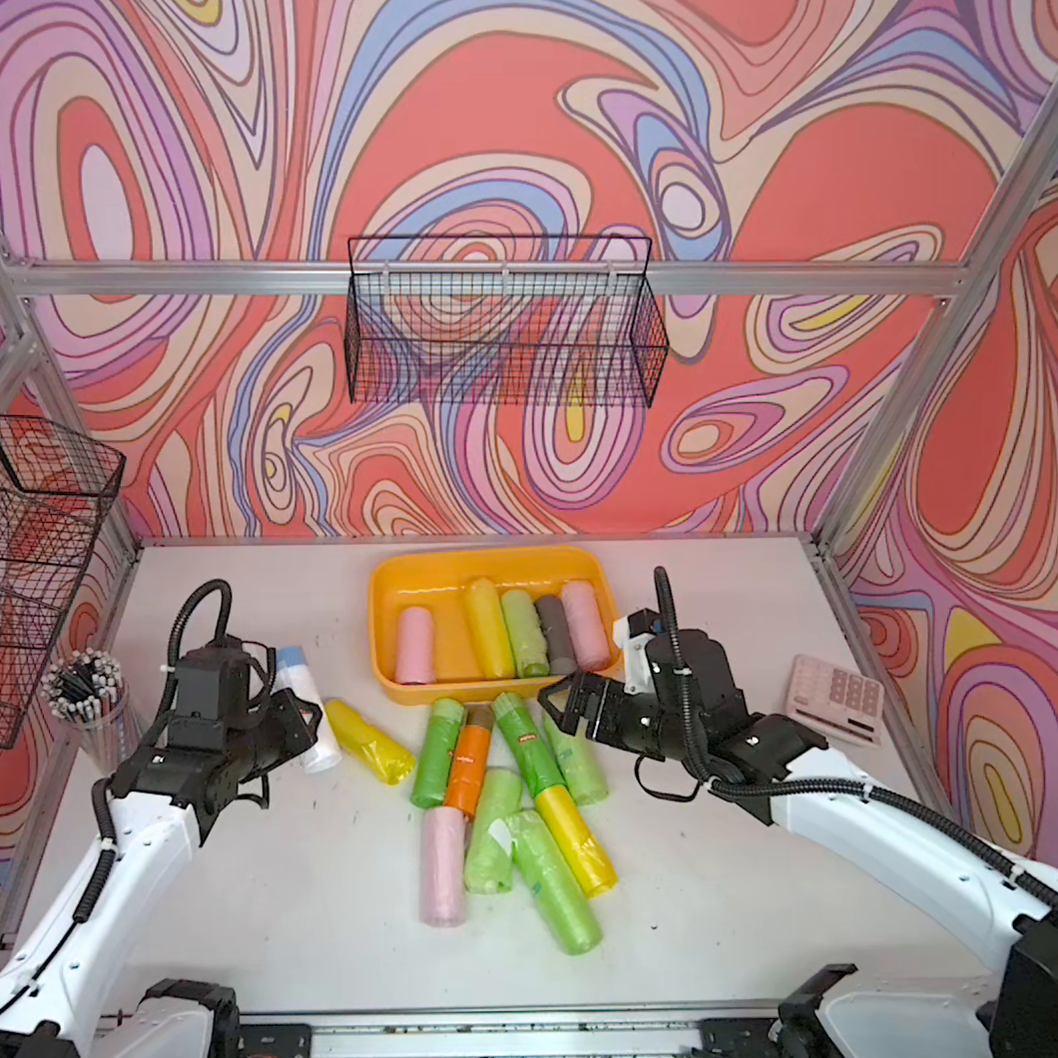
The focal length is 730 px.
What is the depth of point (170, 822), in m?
0.532
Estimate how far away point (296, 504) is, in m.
1.208
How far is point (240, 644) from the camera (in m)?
0.772
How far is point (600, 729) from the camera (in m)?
0.726
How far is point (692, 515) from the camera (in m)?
1.239
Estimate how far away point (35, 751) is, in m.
0.989
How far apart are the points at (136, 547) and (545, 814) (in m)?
0.812
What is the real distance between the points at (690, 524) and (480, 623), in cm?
44.6
